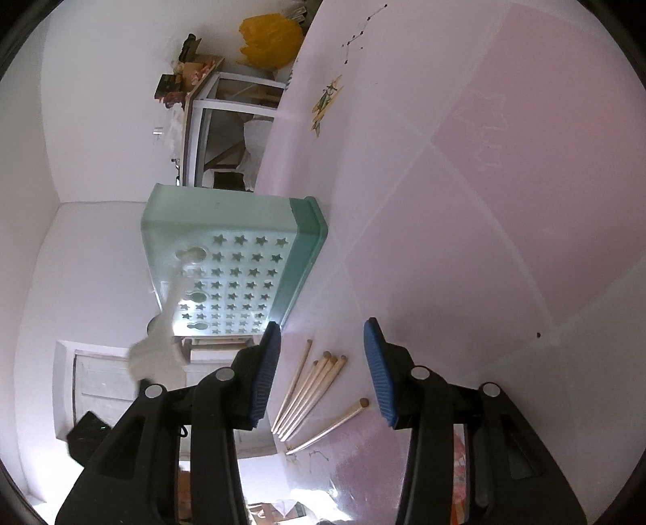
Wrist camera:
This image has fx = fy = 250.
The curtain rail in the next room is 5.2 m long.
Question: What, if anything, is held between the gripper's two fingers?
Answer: Nothing is held between the gripper's fingers.

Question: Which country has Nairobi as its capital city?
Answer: Nairobi is the capital city of Kenya.

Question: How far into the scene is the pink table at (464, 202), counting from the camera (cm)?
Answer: The depth of the pink table at (464, 202) is 8.4 cm.

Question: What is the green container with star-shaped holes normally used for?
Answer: Holding and draining utensils

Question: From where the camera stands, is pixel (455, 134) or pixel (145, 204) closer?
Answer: Comparing pixel (455, 134) and pixel (145, 204), the smaller distance from the camera belongs to pixel (455, 134).

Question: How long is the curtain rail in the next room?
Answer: 5.2 m

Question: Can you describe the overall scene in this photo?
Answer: A wide-angle, sideways view shows a two-fingered black gripper over a pink checked surface. A pale green container with star-shaped holes stands near several thin wooden sticks. White walls and some furniture, with a yellow bag on it, are in the background.

